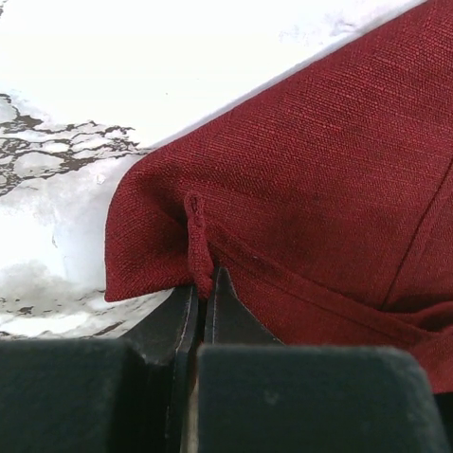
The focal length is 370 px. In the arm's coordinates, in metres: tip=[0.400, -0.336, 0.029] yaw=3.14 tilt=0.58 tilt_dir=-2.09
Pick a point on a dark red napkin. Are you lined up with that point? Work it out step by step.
Dark red napkin: at (355, 196)
Going straight down, the gripper lands at: (203, 268)
Gap right in the picture ≈ 0.069 m
Gap up in the picture ≈ 0.026 m
Picture right, in the arm's axes = (cos(yaw), sin(yaw)) = (cos(3.14), sin(3.14)) = (-1.000, 0.002)
Picture up, in the arm's axes = (-sin(yaw), cos(yaw)) = (-0.002, -1.000)
Move = gap right · picture right + gap up · picture up = 0.069 · (-1.000, 0.002) + 0.026 · (-0.002, -1.000) = (-0.069, -0.026) m
New position = tip + move = (0.400, -0.336) + (-0.069, -0.026) = (0.331, -0.362) m
Length of the move = √((-0.069)² + (-0.026)²) = 0.074 m
Lined up (within 0.02 m)? 0.074 ≥ 0.02, so no
